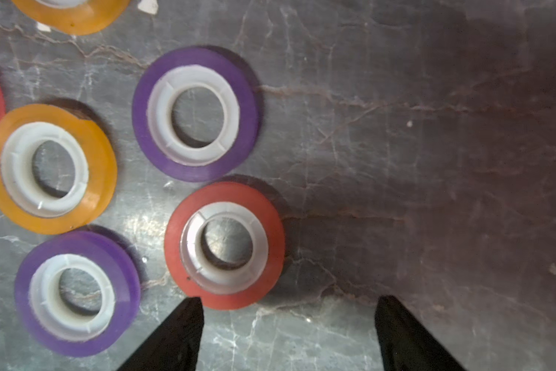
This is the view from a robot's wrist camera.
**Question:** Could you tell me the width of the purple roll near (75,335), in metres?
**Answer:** It measures about 0.057 metres.

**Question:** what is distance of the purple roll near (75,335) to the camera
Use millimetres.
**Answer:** The purple roll near (75,335) sits about 118 millimetres away.

